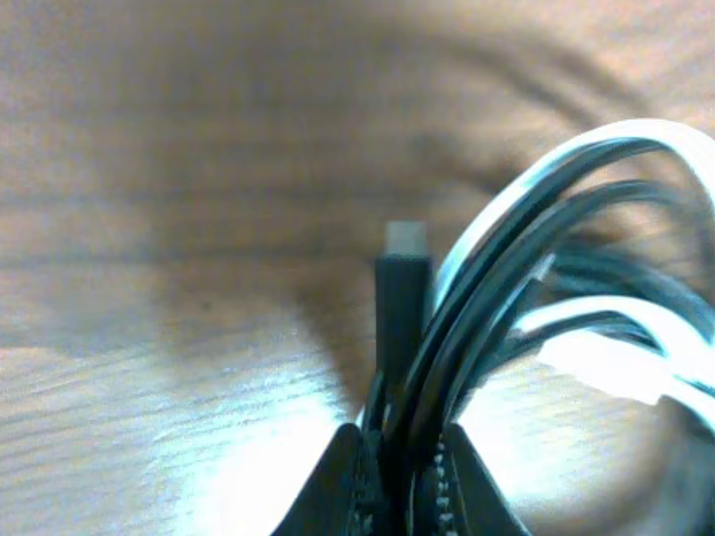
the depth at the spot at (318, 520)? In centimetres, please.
6.3 cm
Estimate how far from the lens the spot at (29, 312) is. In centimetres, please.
13.7 cm
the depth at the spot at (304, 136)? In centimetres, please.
14.3 cm
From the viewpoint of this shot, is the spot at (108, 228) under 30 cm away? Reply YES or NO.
YES
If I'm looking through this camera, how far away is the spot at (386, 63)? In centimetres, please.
14.4 cm
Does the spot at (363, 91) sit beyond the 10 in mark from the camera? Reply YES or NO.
NO
